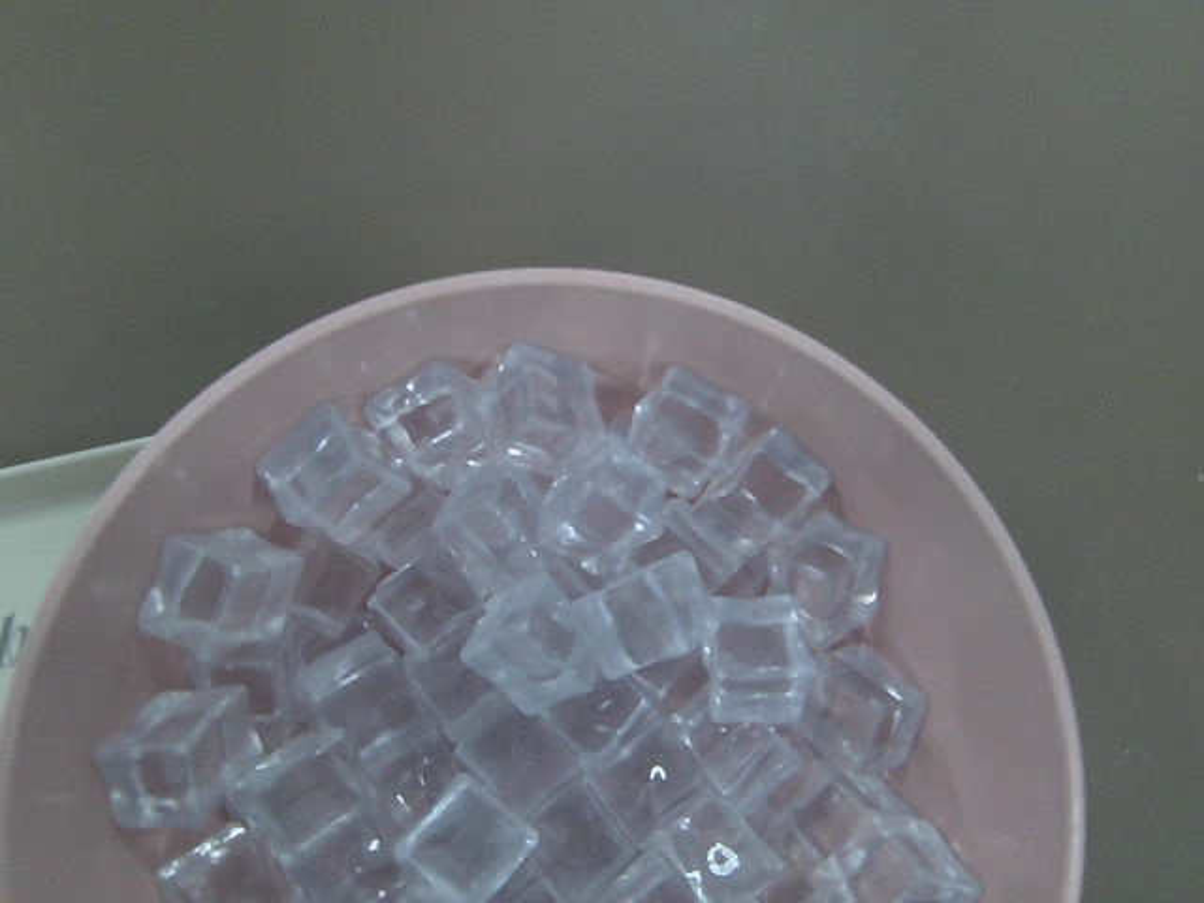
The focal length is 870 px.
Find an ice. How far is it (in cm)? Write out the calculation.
Position in the image: (565, 619)
Opposite edges: (498, 595), (553, 704)
Size in pixels = √((553 − 498)² + (704 − 595)²) = 122 px
True size ≈ 2.9 cm
Distance = focal length × true size / size in pixels = 870 × 2.9 / 122 = 20.7 cm
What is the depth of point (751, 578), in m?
0.213
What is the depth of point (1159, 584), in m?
0.285
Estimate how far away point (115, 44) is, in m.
0.277
